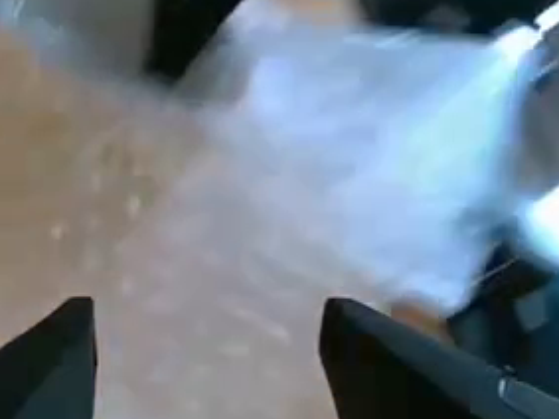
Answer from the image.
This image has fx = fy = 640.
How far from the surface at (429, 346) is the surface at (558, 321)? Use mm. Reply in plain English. The surface at (558, 321) and the surface at (429, 346) are 567 millimetres apart.
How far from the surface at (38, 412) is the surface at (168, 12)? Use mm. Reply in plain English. The surface at (168, 12) and the surface at (38, 412) are 137 millimetres apart.
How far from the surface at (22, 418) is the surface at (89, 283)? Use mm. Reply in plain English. The surface at (89, 283) and the surface at (22, 418) are 177 millimetres apart.
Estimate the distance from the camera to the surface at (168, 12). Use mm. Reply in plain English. The range from the camera to the surface at (168, 12) is 178 millimetres.
